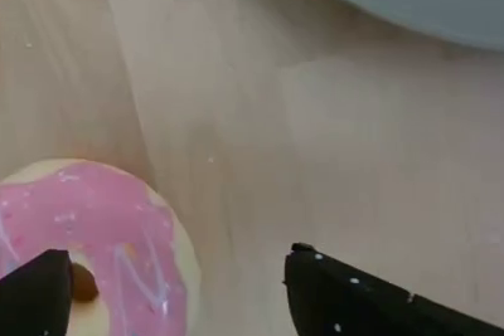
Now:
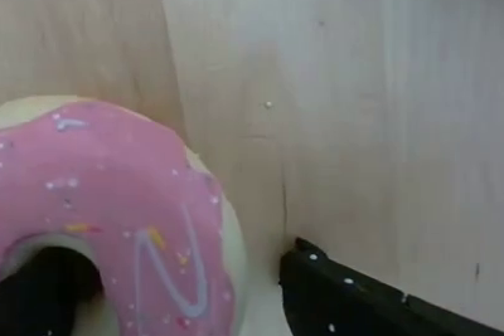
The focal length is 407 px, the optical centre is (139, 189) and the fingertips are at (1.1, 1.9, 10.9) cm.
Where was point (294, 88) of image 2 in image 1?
[227, 145]
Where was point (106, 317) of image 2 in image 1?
[100, 308]
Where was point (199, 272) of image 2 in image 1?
[158, 273]
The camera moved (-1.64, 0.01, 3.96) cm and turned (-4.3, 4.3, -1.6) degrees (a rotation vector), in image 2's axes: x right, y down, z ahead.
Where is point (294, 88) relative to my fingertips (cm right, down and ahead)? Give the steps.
In image 1: (227, 145)
Lens distortion: small
Without the rotation = (227, 145) rotated by (4.3, -4.3, 1.6) degrees = (198, 117)
Parallax in x = 198 − 294 = -96 px
Pixels from centre = 198 − 139 = 59 px
Depth = (focal length × move right − pixels from centre × move ahead) / parallax = (407 × (-1.64) − 59 × 3.96) / (-96) = (-667.48 − 233.64) / (-96) = -901.12 / (-96) = 9.4 cm
Right of the camera = (x − centre x) × depth / focal length = (294 − 139) × 9.4 / 407 = 3.6 cm
Down from the camera = (y − centre y) × depth / focal length = (88 − 189) × 9.4 / 407 = -2.3 cm
Offset = (right, down, depth) − fingertips = (3.6, -2.3, 9.4) − (1.1, 1.9, 10.9) = (2.5, -4.2, -1.5) cm
Would closing now pinch that exact spot? no
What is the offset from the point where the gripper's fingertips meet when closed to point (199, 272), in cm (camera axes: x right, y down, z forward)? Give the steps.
In image 1: (158, 273)
Lens distortion: small
Without the rotation = (158, 273) rotated by (4.3, -4.3, 1.6) degrees = (125, 242)
Parallax in x = 125 − 199 = -74 px
Pixels from centre = 125 − 139 = -14 px
Depth = (focal length × move right − pixels from centre × move ahead) / parallax = (407 × (-1.64) − (-14) × 3.96) / (-74) = (-667.48 − (-55.44)) / (-74) = -612.04 / (-74) = 8.3 cm
Right of the camera = (x − centre x) × depth / focal length = (199 − 139) × 8.3 / 407 = 1.2 cm
Down from the camera = (y − centre y) × depth / focal length = (272 − 189) × 8.3 / 407 = 1.7 cm
Offset = (right, down, depth) − fingertips = (1.2, 1.7, 8.3) − (1.1, 1.9, 10.9) = (0.1, -0.2, -2.6) cm
Would closing now pinch that exact spot? maybe
